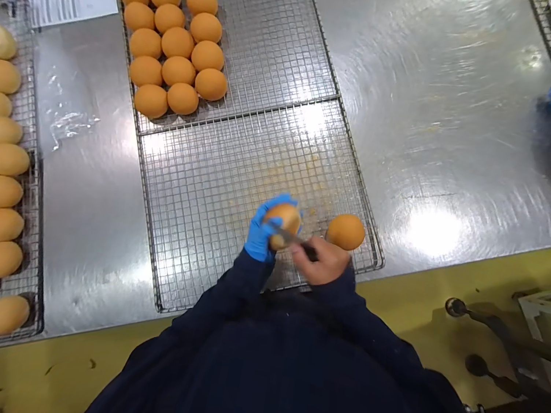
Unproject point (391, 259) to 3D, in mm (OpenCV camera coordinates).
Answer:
(273, 124, 559)

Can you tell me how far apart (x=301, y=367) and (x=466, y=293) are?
58.37 inches

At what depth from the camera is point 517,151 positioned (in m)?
0.596

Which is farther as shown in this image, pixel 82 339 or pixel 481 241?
pixel 82 339

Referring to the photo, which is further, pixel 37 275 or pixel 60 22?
pixel 60 22

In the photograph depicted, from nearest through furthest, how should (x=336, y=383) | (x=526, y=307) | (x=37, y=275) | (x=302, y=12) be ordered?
(x=336, y=383), (x=37, y=275), (x=302, y=12), (x=526, y=307)

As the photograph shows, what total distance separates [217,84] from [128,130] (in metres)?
0.259

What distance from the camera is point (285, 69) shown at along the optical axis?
63.6 cm

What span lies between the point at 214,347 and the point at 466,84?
841 millimetres

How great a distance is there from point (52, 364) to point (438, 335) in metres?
2.161

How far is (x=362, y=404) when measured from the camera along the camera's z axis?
331 millimetres

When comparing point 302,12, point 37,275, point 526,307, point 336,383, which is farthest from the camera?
point 526,307

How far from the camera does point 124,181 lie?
0.596m

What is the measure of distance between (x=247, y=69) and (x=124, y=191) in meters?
0.450

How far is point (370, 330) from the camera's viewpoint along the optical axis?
367 millimetres

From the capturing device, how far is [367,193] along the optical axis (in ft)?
1.921

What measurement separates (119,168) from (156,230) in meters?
0.188

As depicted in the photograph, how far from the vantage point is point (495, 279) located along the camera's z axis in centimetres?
137.2

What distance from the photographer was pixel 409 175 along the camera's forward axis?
601 mm

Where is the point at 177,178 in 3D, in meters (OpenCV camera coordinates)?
(-0.248, -0.072, 0.601)

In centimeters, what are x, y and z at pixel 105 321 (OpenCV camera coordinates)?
(-38.9, 26.2, 54.4)

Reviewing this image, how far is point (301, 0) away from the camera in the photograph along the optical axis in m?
0.660

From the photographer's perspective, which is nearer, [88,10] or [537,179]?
[537,179]
